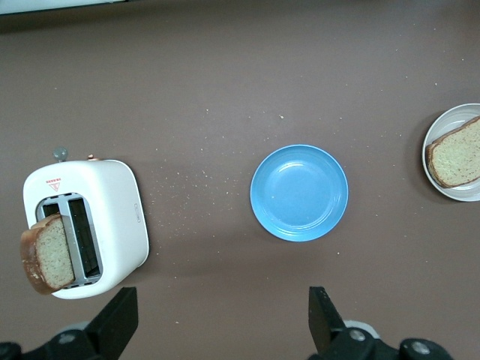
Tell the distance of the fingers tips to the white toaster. 380mm from the fingertips.
